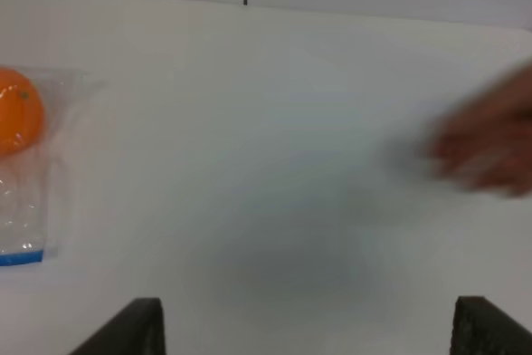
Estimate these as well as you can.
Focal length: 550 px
The blue zip strip: left or right of the hand?
(A) left (B) right

A

Question for the scene: gripper goes 0.2 m ahead in its facing direction — is the blue zip strip still beyond it?
(A) Yes (B) No

A

